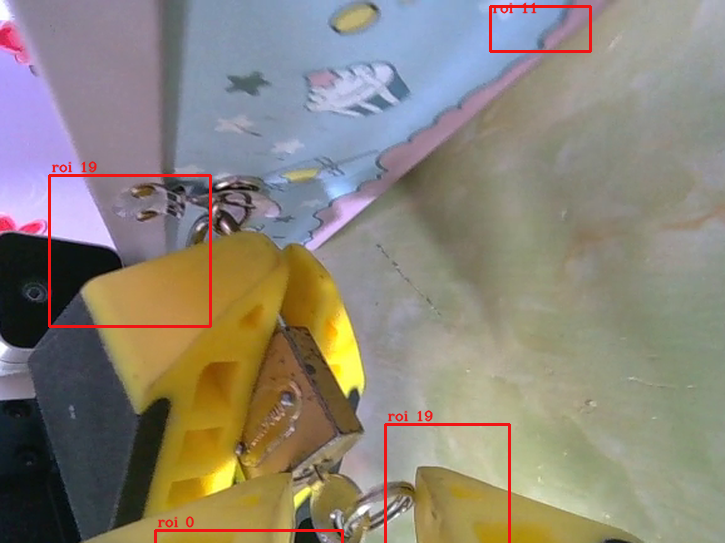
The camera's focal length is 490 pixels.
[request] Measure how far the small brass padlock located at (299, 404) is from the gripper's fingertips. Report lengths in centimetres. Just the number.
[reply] 2.0
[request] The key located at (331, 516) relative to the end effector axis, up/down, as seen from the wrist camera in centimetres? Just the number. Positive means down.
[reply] +0.5
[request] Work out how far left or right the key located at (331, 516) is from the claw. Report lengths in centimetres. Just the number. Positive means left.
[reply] +0.4
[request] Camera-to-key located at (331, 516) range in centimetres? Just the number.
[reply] 9.4
